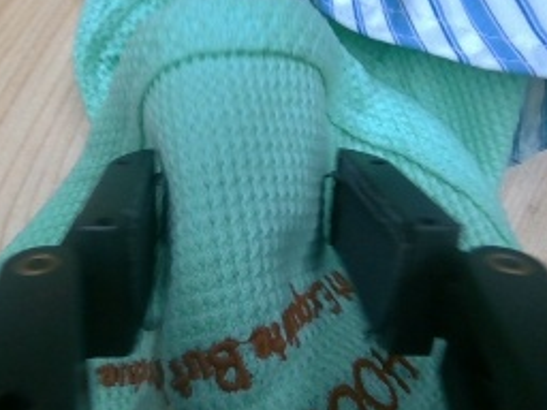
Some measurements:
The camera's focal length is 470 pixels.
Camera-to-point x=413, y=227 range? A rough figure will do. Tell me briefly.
The camera sees point x=413, y=227 at a depth of 0.07 meters.
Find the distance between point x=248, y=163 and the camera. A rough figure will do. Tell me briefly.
Relative to the camera, point x=248, y=163 sits at a depth of 0.08 meters.
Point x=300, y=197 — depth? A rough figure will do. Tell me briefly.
The range from the camera to point x=300, y=197 is 0.08 meters.
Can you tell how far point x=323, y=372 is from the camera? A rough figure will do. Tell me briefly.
Point x=323, y=372 lies at roughly 0.07 meters from the camera.
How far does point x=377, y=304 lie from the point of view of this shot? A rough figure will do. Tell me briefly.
Relative to the camera, point x=377, y=304 sits at a depth of 0.08 meters.
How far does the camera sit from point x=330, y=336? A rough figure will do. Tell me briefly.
In this image, the depth of point x=330, y=336 is roughly 0.08 meters.
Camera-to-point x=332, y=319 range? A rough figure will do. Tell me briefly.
The z-distance from the camera to point x=332, y=319 is 0.08 meters.
